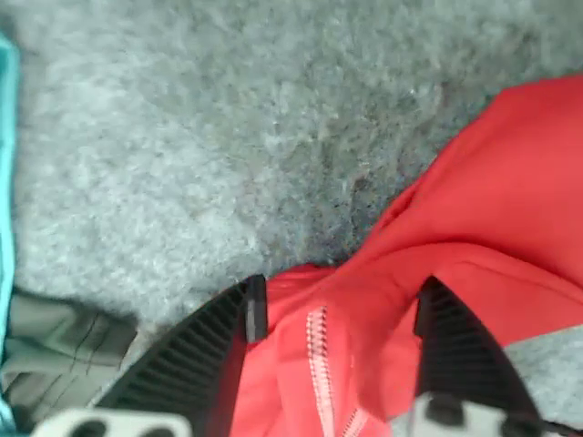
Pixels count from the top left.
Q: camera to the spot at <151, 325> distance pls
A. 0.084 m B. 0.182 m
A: B. 0.182 m
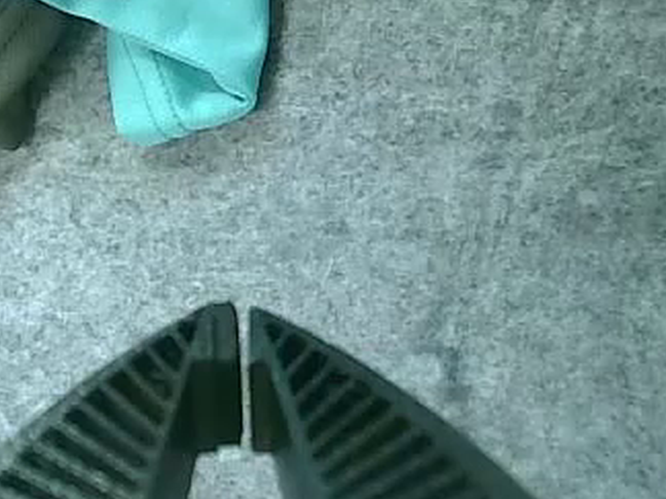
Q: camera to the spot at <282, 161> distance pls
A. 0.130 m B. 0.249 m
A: B. 0.249 m
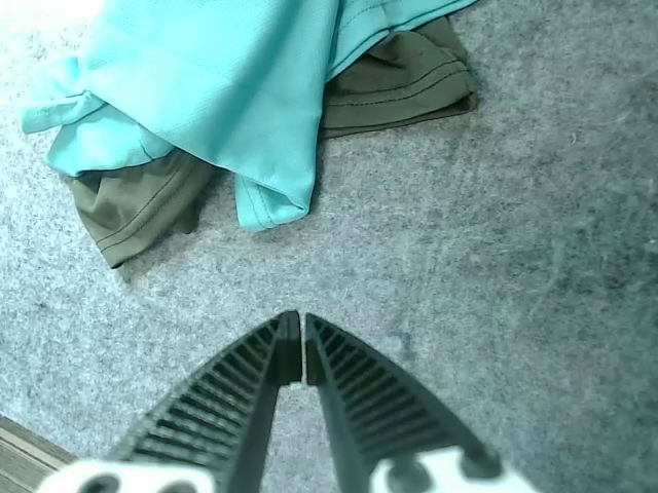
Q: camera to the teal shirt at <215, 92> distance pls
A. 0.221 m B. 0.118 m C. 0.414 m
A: A. 0.221 m
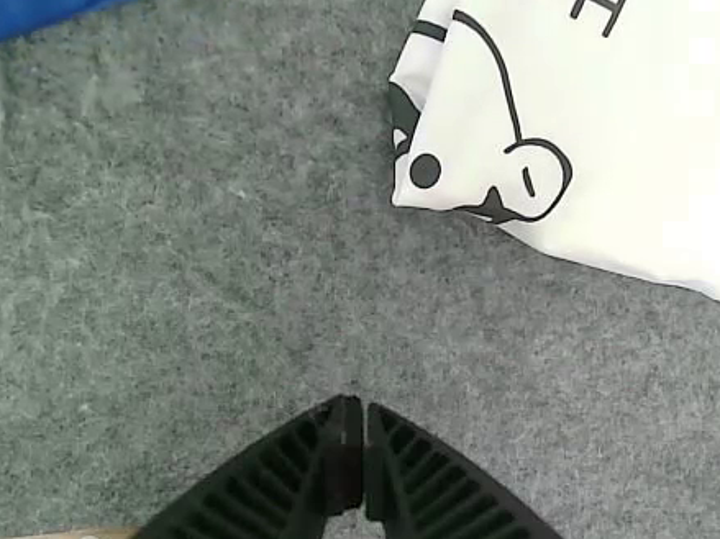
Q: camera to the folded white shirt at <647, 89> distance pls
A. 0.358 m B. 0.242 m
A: B. 0.242 m
